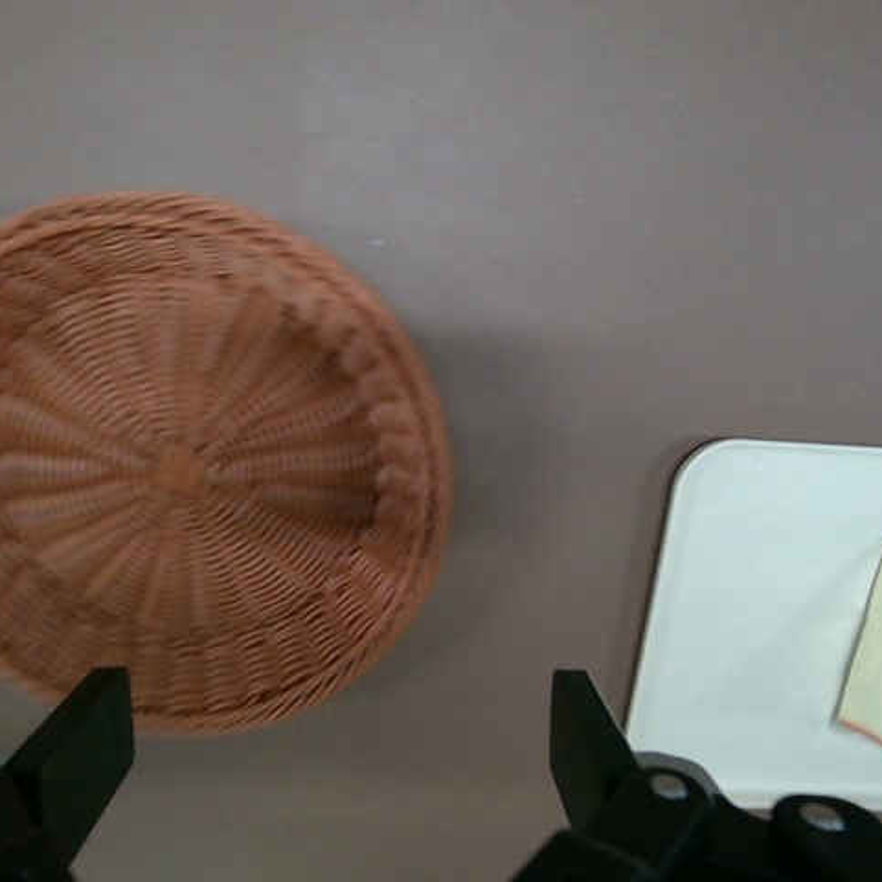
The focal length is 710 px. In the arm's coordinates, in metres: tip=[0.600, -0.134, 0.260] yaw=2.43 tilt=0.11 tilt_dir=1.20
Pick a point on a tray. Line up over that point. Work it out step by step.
Tray: pixel (735, 607)
Where the gripper would land: (359, 429)
Offset right in the image ≈ 0.238 m
Offset up in the image ≈ -0.126 m
Image right, in the arm's axes = (cos(yaw), sin(yaw)) = (cos(2.43), sin(2.43)) = (-0.757, 0.653)
Image up, in the arm's axes = (-sin(yaw), cos(yaw)) = (-0.653, -0.757)
Move = offset right × image right + offset up × image up = 0.238 × (-0.757, 0.653) + (-0.126) × (-0.653, -0.757) = (-0.098, 0.251) m
Target = tip + move = (0.600, -0.134) + (-0.098, 0.251) = (0.502, 0.117) m
Distance to move = √((-0.098)² + 0.251²) = 0.269 m
Already lined up (within 0.02 m)? 0.269 ≥ 0.02, so no
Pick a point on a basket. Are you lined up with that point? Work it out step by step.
Basket: pixel (155, 460)
Where the gripper would land: (359, 429)
Offset right in the image ≈ -0.116 m
Offset up in the image ≈ -0.017 m
Image right, in the arm's axes = (cos(yaw), sin(yaw)) = (cos(2.43), sin(2.43)) = (-0.757, 0.653)
Image up, in the arm's axes = (-sin(yaw), cos(yaw)) = (-0.653, -0.757)
Move = offset right × image right + offset up × image up = -0.116 × (-0.757, 0.653) + (-0.017) × (-0.653, -0.757) = (0.099, -0.063) m
Target = tip + move = (0.600, -0.134) + (0.099, -0.063) = (0.699, -0.197) m
Distance to move = √(0.099² + (-0.063)²) = 0.117 m
Lined up (within 0.02 m)? 0.117 ≥ 0.02, so no
